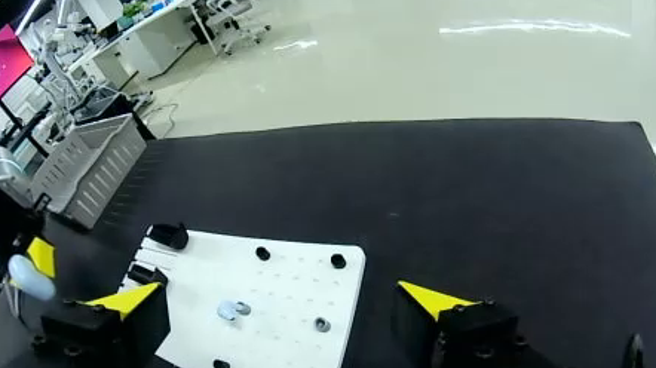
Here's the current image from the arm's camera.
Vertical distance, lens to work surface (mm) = 259
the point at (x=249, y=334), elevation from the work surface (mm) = 0
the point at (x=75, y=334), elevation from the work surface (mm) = 218
